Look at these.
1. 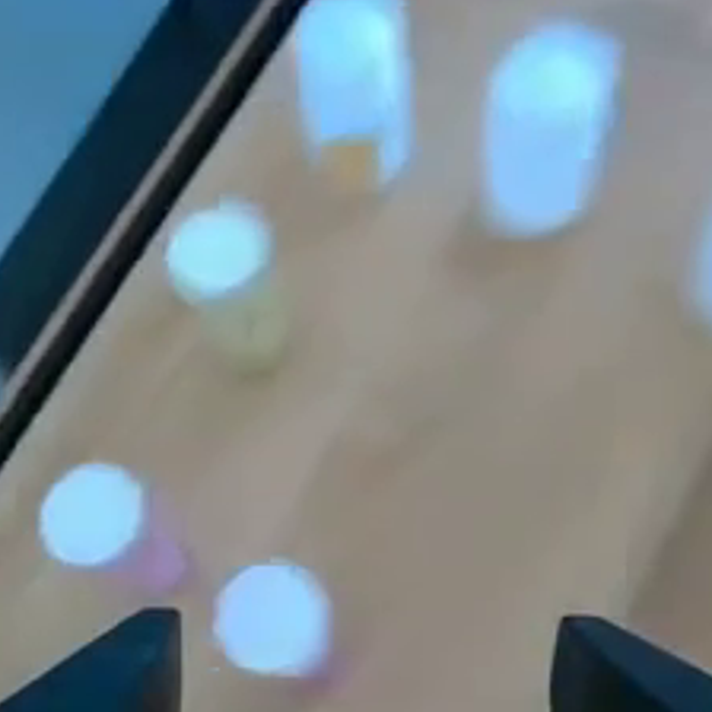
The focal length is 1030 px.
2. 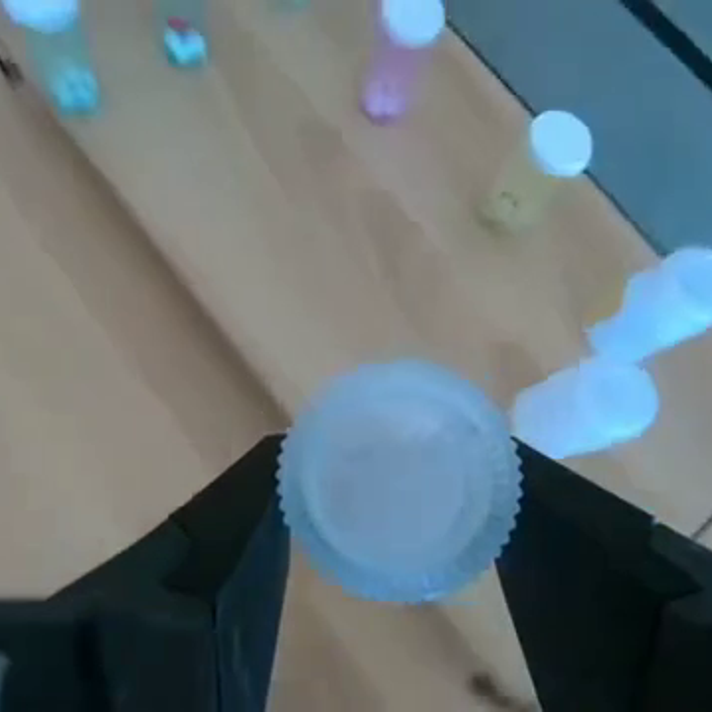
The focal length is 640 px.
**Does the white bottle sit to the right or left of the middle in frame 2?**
Right

